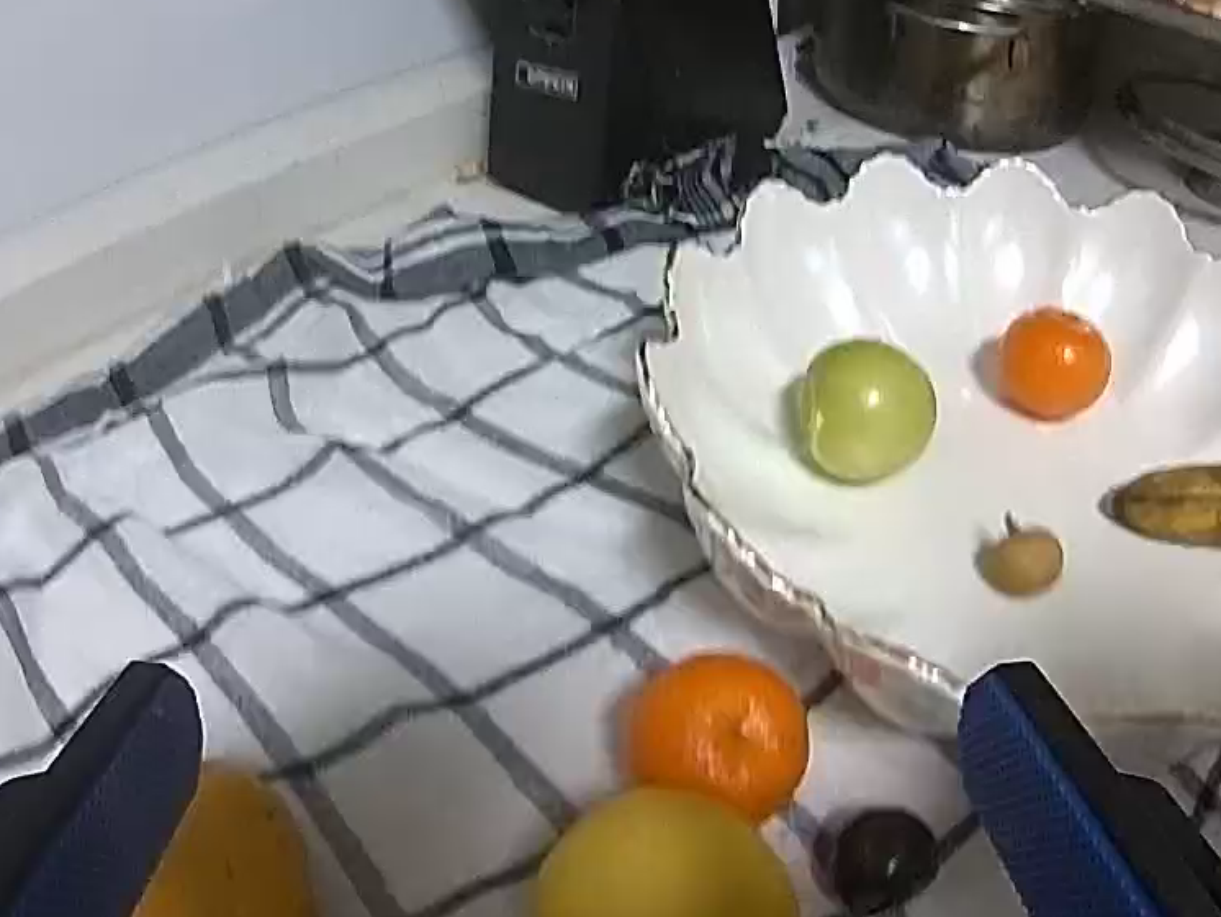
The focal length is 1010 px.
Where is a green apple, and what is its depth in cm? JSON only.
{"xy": [866, 408], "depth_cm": 31.8}
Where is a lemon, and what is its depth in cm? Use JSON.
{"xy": [666, 912], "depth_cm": 18.7}
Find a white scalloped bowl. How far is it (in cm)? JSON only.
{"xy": [1215, 298], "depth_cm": 35.9}
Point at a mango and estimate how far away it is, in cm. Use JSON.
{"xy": [233, 904], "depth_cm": 20.3}
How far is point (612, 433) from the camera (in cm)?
37.8
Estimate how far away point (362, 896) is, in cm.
23.4
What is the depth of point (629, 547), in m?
0.332
